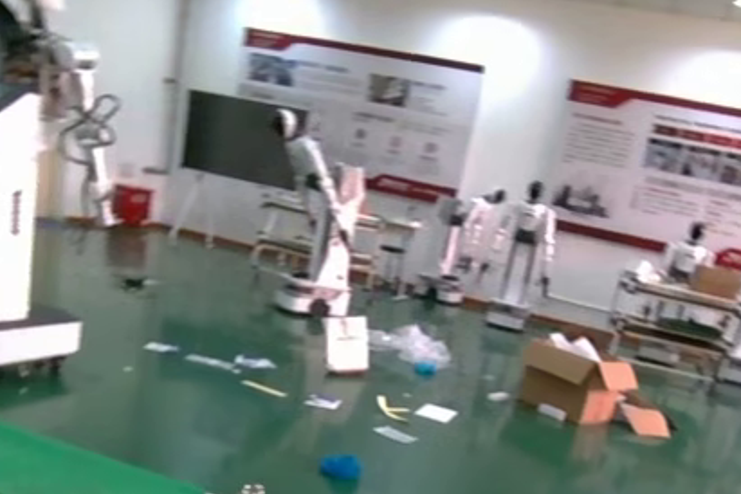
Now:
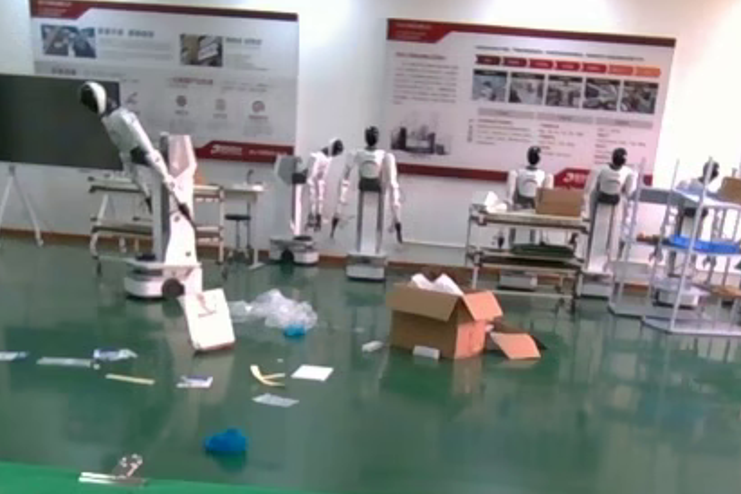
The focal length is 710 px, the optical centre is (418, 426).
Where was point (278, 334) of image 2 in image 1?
[409, 368]
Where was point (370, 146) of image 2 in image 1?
[532, 200]
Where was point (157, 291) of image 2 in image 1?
[305, 308]
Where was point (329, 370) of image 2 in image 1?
[452, 413]
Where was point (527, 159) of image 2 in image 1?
[689, 233]
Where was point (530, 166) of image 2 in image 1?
[691, 241]
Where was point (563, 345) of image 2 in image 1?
[694, 427]
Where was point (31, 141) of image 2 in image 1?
[222, 154]
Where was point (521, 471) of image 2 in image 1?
out of view
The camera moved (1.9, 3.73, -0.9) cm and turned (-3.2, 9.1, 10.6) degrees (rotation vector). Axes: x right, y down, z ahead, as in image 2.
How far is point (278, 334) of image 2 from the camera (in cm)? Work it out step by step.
Same point in image 1: (409, 368)
Lens distortion: small
Corrected for the turn = (409, 368) rotated by (3.2, -9.1, -10.6) degrees = (281, 340)
Parallax in y = 340 - 334 = 6 px, too small to triangulate
Depth: about 458.2 cm
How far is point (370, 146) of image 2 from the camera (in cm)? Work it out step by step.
Same point in image 1: (532, 200)
Lens distortion: small
Corrected for the turn = (532, 200) rotated by (3.2, -9.1, -10.6) degrees = (372, 151)
Parallax in y = 151 - 146 = 5 px, too small to triangulate
Depth: about 603.4 cm
